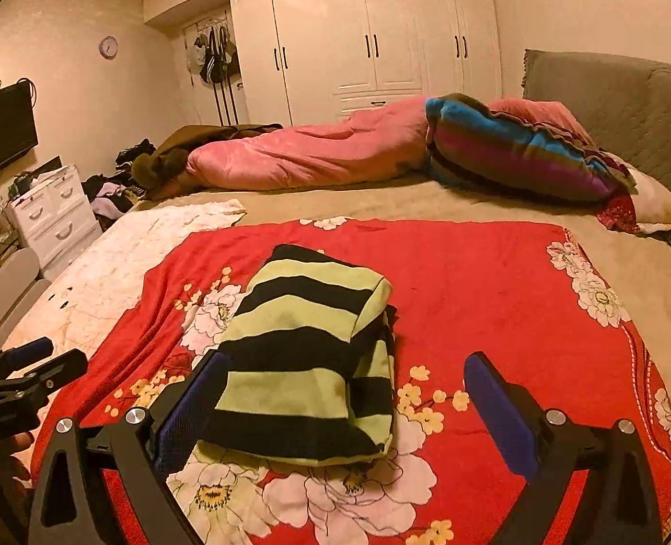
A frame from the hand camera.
1. The spot at pixel 465,433 — depth?
about 23 cm
2. For this image, determine the depth of the spot at pixel 116,250.
about 72 cm
3. In the actual world, the spot at pixel 465,433 is how far from the spot at pixel 231,74?
about 351 cm
4. What's the depth to the spot at pixel 239,479?
about 22 cm
5. Depth to the spot at pixel 292,391, please.
about 25 cm
